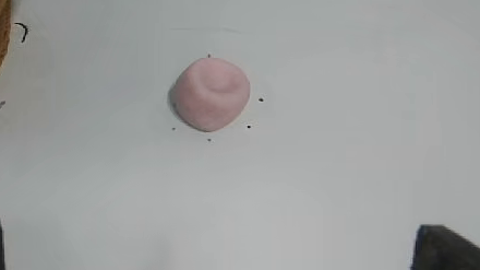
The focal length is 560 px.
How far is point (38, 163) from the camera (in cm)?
46.4
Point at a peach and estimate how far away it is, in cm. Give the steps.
Location: (208, 94)
Edge pixels: (183, 121), (238, 66)
Span in the image = √((238 − 183)² + (121 − 66)²) = 78 px
Real span ≈ 6.9 cm
Depth = focal length × real span ÷ span in the image = 560 × 6.9 ÷ 78 = 49.5 cm
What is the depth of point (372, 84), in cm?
52.4
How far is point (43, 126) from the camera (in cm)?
49.3
